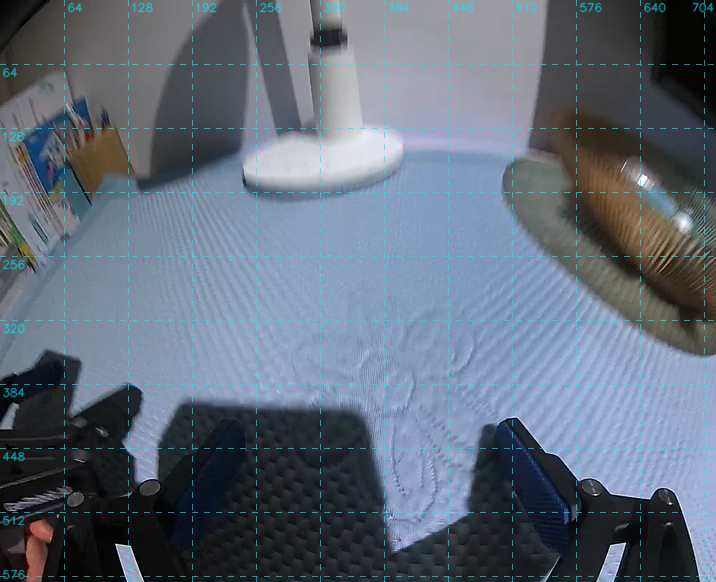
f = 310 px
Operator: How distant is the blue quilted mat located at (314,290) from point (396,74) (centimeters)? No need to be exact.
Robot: 29 cm
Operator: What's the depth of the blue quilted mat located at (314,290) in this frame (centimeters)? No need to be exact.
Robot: 15 cm
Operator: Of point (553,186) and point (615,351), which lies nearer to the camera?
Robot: point (615,351)
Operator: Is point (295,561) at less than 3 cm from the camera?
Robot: no
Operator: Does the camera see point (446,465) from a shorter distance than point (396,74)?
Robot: yes
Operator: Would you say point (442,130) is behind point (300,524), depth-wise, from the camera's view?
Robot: yes
